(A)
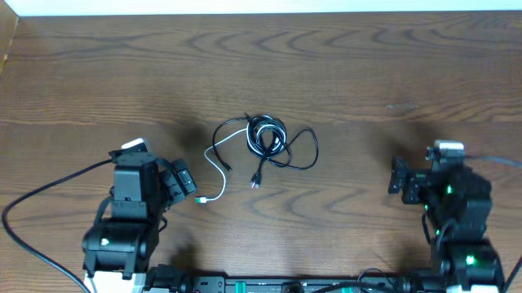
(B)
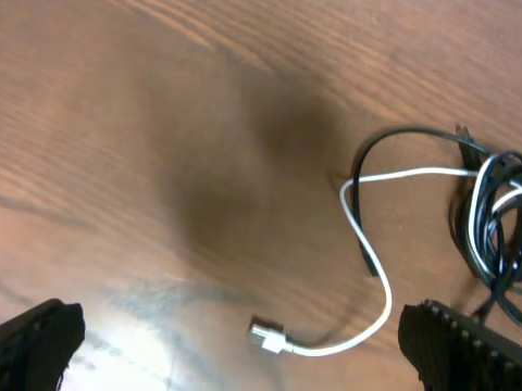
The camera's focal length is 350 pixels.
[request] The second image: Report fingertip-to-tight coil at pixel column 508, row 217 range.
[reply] roughly 32.2 cm
